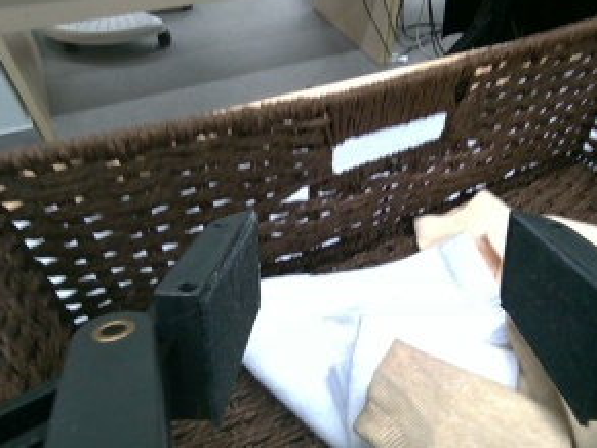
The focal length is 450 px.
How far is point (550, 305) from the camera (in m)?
0.085
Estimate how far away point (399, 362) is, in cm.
17.9
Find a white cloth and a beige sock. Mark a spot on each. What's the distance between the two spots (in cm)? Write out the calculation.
White cloth: at (423, 301), depth ≈ 24.6 cm
Beige sock: at (442, 416), depth ≈ 17.2 cm
Gap across the image ≈ 3.2 cm
Depth gap = 24.6 - 17.2 = 7.4 cm
Total distance = √(gap across the image² + depth gap²) = √(3.2² + 7.4²) = 8.1 cm
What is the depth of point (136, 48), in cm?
173.9
